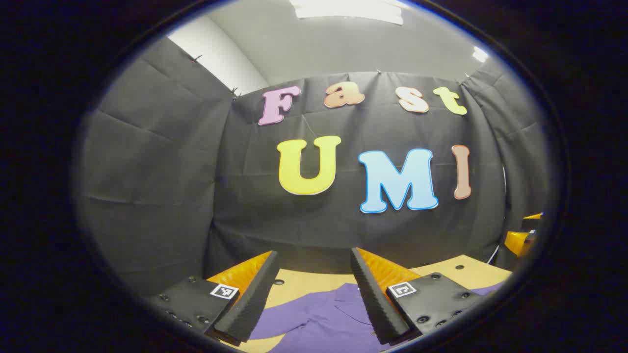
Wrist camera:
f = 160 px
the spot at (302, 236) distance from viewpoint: 753 mm.
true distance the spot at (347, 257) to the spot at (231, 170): 959 mm.
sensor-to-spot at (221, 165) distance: 1051 mm.
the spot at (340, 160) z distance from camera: 800 mm.
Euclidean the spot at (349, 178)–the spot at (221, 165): 940 mm.
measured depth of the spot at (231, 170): 1000 mm.
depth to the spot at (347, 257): 672 mm.
